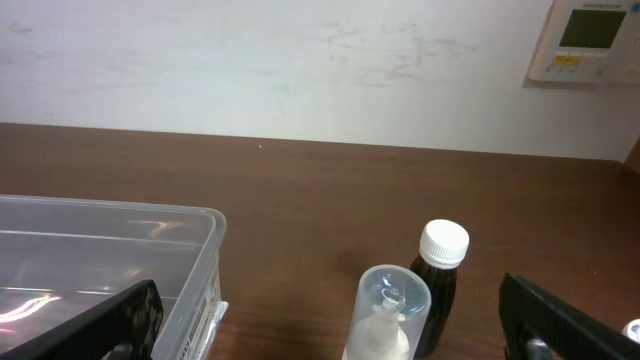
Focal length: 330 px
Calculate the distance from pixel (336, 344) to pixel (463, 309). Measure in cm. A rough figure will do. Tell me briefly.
13 centimetres or so.
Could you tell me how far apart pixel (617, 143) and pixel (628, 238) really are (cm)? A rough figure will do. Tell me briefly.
Estimated: 30 centimetres.
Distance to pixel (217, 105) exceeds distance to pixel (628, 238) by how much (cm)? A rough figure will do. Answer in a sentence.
That's about 20 centimetres.
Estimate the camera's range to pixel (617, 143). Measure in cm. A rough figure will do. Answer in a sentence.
Its depth is about 61 centimetres.
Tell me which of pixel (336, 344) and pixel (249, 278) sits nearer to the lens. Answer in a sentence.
It looks like pixel (336, 344) is nearer.
